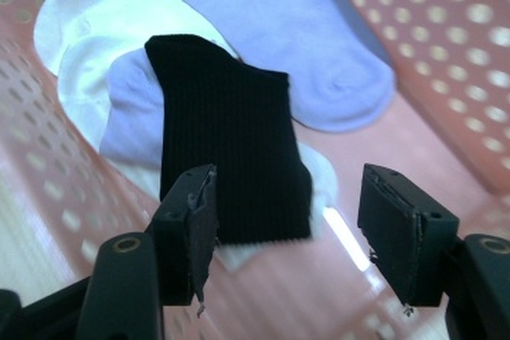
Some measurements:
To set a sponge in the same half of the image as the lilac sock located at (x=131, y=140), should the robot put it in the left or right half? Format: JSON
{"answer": "left"}
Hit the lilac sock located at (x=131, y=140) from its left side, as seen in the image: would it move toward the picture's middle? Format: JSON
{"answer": "yes"}
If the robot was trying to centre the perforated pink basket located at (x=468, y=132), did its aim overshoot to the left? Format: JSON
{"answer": "yes"}
